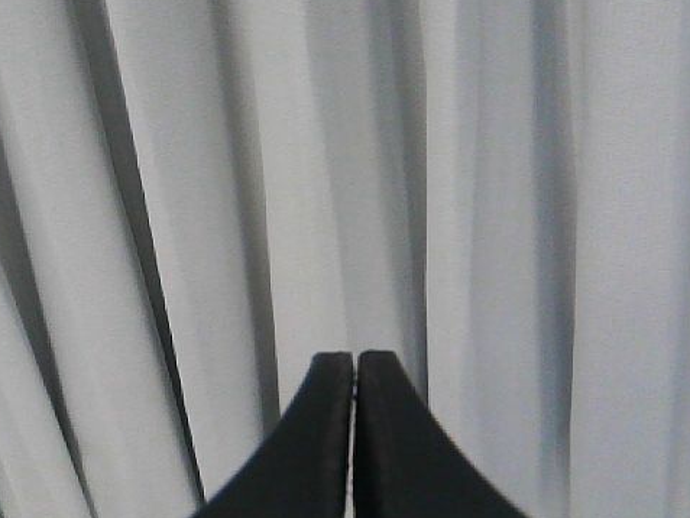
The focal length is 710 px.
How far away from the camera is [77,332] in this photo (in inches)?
25.13

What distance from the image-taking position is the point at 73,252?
23.27 inches

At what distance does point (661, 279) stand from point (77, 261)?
17.90 inches

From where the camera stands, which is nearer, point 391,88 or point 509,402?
point 391,88

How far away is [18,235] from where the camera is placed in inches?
24.40

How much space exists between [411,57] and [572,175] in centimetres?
15.2

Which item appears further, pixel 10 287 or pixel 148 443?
pixel 148 443

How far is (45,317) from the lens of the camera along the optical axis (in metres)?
0.65

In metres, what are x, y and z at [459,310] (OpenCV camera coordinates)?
(0.087, 0.039, 0.543)

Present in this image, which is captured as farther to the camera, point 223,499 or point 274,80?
point 274,80

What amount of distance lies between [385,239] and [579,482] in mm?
263

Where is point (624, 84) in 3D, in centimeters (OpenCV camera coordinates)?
(18.6, -11.6, 47.2)

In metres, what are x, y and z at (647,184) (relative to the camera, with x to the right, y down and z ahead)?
(0.207, -0.051, 0.487)

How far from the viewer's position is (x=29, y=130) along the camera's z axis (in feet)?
1.79

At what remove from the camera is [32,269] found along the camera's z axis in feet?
2.09

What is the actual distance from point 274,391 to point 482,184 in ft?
0.87

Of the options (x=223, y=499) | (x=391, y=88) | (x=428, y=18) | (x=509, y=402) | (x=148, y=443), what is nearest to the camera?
(x=223, y=499)

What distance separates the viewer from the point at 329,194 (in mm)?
521

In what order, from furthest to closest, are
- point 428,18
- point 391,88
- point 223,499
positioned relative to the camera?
point 391,88 > point 428,18 > point 223,499

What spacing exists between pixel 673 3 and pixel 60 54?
1.385ft

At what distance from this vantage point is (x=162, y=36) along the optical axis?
1.649ft

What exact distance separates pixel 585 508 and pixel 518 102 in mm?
349

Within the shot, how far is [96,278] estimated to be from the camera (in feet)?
1.96
